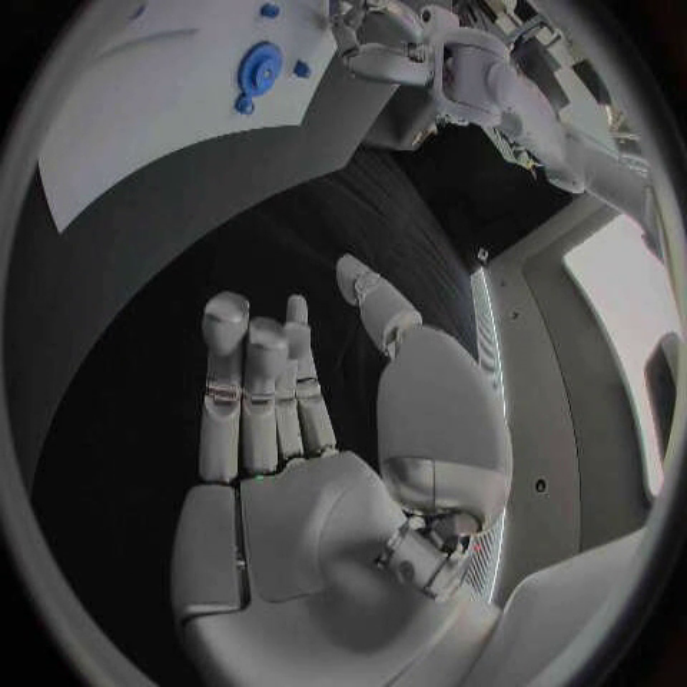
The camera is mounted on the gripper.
how far away is the surface at 268,191 from the camera in this shot
Report lengths in mm. No need to be exact. Answer in a sentence. -> The z-distance from the camera to the surface at 268,191 is 380 millimeters.
how far away is the surface at 319,133 from the camera in this shot
Report lengths in mm. No need to be exact. Answer in a sentence. -> The z-distance from the camera to the surface at 319,133 is 358 millimeters.
how far away is the surface at 245,198 from the camera in this shot
Report lengths in mm. No need to be exact. Answer in a sentence. -> The z-distance from the camera to the surface at 245,198 is 325 millimeters.
